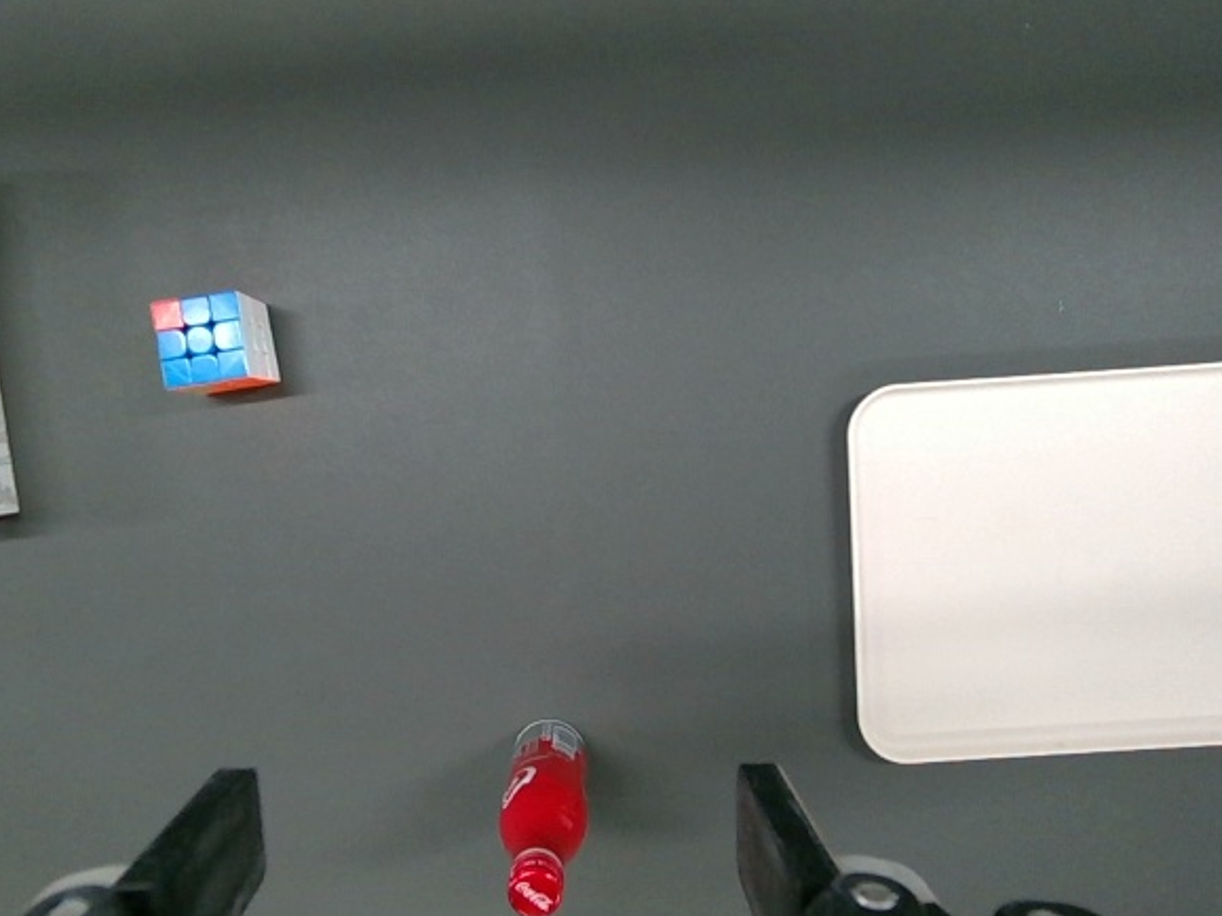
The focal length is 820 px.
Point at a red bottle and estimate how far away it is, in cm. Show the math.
Location: (543, 807)
Endpoints: (501, 818), (585, 818)
Size in pixels = 585 − 501 = 84 px
Actual size ≈ 4.7 cm
Distance = focal length × actual size / size in pixels = 820 × 4.7 / 84 = 45.9 cm
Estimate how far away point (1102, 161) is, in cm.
54.8
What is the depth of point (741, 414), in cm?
56.7
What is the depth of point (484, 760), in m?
0.59
